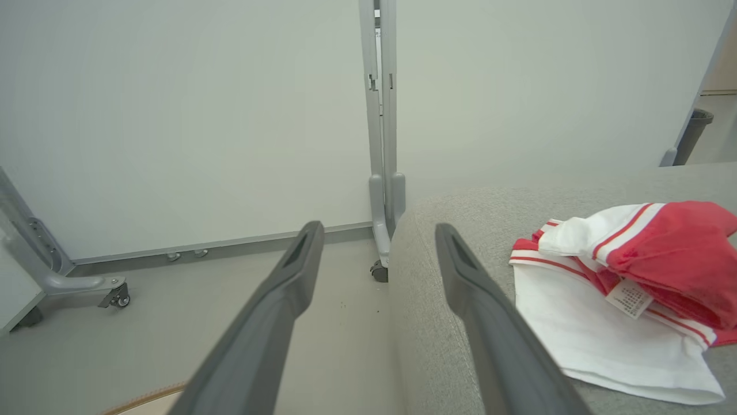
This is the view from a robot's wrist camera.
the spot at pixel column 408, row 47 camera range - 662 millimeters
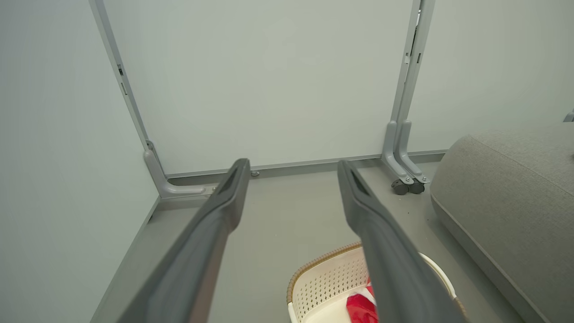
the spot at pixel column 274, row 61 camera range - 733 millimeters
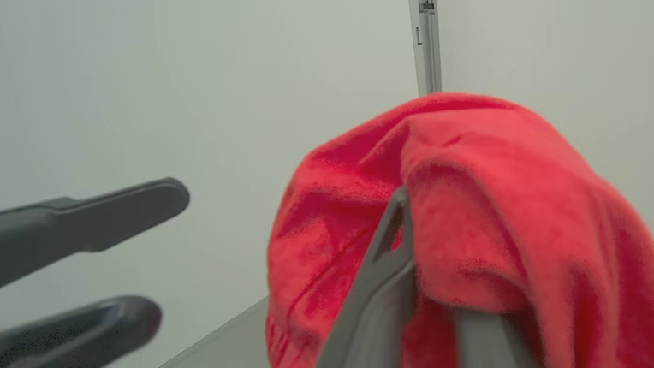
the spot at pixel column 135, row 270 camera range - 679 millimeters
